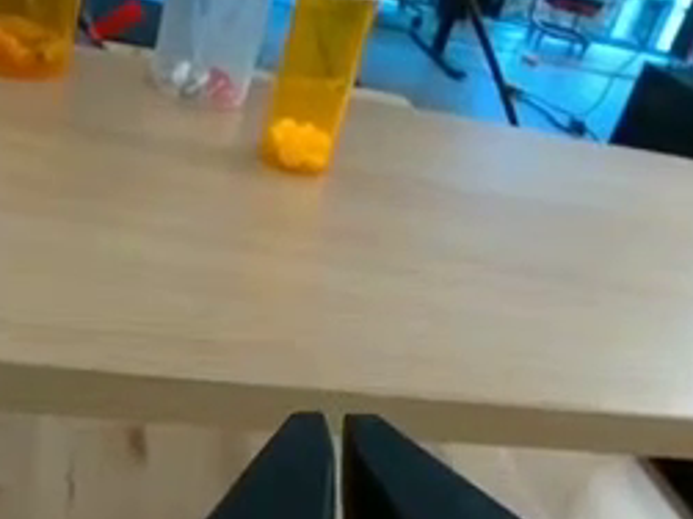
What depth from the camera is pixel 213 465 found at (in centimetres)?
36.6

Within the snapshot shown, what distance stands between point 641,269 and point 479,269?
0.064 m

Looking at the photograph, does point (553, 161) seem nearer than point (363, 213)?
No

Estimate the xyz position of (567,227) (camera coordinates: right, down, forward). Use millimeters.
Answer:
(70, -10, 300)

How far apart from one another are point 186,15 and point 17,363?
6.48 inches

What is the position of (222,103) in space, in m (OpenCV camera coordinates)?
(-0.042, -0.052, 0.304)

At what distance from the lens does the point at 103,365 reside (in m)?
0.164

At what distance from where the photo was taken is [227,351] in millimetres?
179

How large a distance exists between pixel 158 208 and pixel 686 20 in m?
4.179

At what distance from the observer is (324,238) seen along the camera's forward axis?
0.784ft

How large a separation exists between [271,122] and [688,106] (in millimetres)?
3601

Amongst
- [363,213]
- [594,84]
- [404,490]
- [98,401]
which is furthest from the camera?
[594,84]

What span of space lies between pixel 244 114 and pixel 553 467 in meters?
0.238

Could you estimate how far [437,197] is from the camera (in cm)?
29.0

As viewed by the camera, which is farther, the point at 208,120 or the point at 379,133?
the point at 379,133

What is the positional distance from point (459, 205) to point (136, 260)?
123 mm

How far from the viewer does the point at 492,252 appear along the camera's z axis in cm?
26.3

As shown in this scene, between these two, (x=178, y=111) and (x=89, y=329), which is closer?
(x=89, y=329)

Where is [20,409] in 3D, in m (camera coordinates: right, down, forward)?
(-0.060, 0.028, 0.160)

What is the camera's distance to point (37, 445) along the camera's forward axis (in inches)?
13.54

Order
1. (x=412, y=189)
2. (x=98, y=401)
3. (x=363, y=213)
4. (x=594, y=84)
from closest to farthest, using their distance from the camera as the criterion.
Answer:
(x=98, y=401)
(x=363, y=213)
(x=412, y=189)
(x=594, y=84)

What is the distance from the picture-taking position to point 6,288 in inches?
6.93

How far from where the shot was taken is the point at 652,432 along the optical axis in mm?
208
